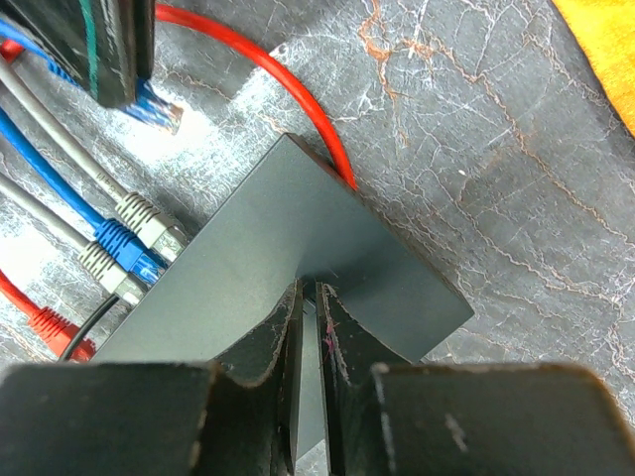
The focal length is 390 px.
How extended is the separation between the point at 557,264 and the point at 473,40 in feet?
0.340

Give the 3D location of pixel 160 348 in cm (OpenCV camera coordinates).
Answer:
(-6.7, 4.7, 16.6)

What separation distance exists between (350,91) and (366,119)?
13 mm

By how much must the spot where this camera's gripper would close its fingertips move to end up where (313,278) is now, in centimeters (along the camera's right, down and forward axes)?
(0.1, -0.6, 0.1)

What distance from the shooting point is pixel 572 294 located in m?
0.177

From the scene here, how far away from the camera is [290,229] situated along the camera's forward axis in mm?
145

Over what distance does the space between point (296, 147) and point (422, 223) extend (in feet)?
0.230

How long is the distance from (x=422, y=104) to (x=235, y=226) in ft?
0.296

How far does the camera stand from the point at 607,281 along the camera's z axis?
174 millimetres

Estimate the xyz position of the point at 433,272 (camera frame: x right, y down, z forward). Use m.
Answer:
(0.045, 0.013, 0.148)

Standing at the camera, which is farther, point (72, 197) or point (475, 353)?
point (475, 353)

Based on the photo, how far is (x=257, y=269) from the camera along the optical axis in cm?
15.1

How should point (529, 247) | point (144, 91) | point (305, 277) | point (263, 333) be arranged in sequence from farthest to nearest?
point (529, 247) > point (305, 277) > point (144, 91) > point (263, 333)

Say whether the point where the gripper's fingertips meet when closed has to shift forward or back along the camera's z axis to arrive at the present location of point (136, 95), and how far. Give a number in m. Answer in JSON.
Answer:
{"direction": "back", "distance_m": 0.022}

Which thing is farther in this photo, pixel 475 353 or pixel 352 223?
pixel 475 353

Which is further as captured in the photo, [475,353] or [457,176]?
[475,353]

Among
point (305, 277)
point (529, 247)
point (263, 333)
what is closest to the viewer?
point (263, 333)

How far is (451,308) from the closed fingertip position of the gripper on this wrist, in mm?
55

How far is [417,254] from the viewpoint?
14.9 cm

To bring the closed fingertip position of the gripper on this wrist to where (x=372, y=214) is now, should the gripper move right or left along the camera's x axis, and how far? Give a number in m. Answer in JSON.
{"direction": "right", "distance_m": 0.023}

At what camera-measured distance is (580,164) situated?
6.30 inches

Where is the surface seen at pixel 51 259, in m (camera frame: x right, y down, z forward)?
(-0.135, 0.010, 0.196)

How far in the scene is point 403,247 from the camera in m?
0.144

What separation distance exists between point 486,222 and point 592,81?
67mm

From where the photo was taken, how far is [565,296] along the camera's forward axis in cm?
17.8

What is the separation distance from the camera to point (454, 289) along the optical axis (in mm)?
159

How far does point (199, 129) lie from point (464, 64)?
11.3 centimetres
